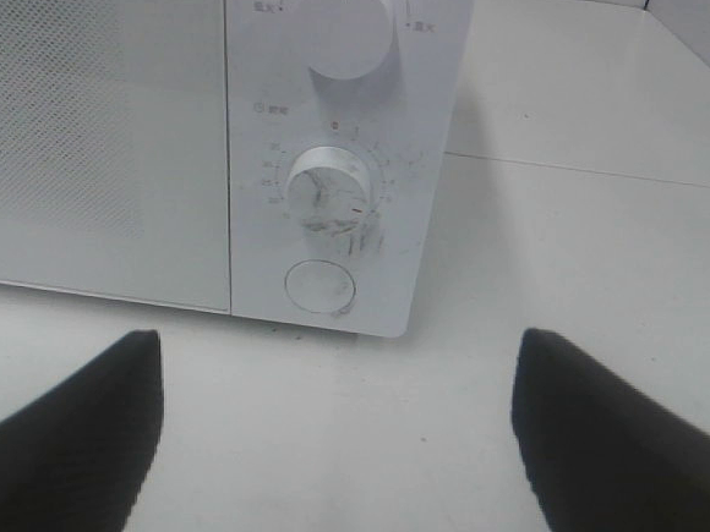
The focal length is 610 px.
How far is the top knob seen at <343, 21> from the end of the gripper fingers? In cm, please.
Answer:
13.9 cm
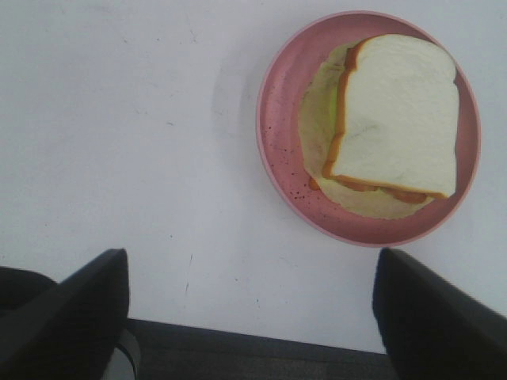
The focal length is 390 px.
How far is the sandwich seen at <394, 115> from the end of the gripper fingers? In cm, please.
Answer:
25.0 cm
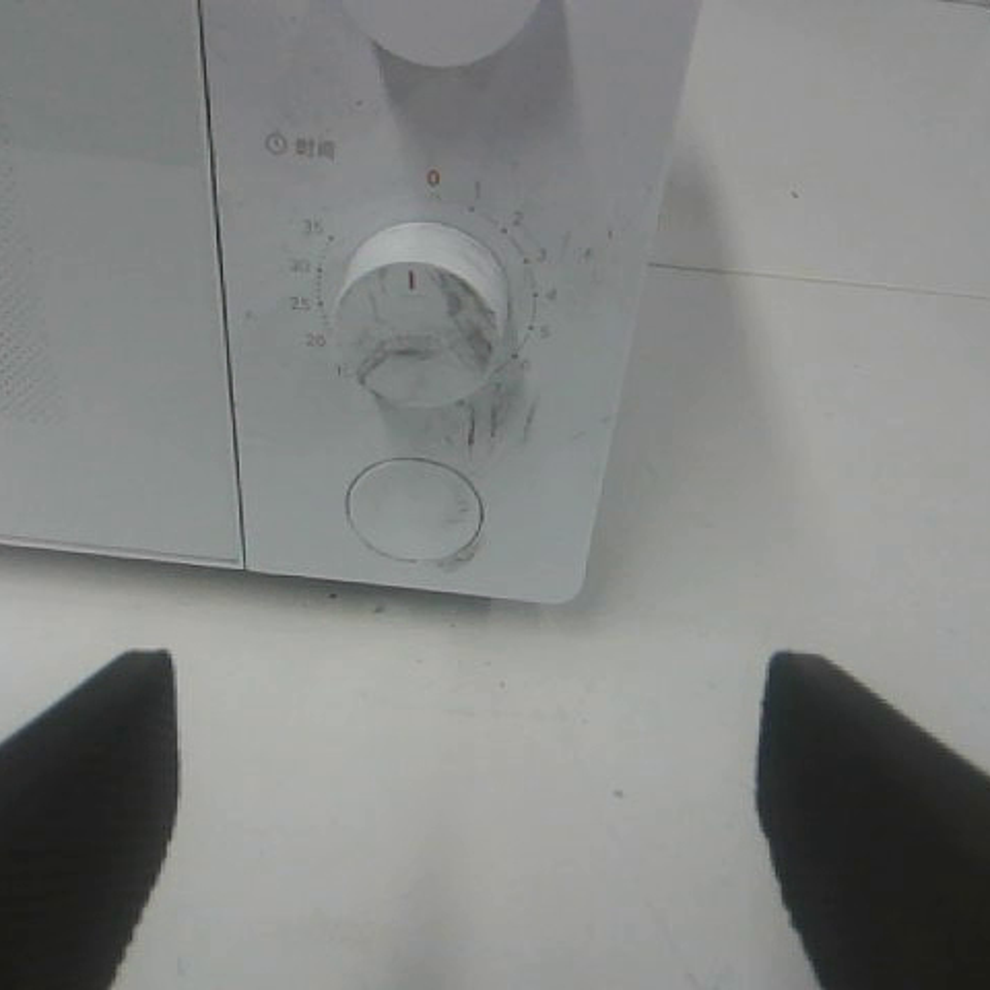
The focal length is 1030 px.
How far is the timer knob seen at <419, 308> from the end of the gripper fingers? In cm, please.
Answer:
11.1 cm
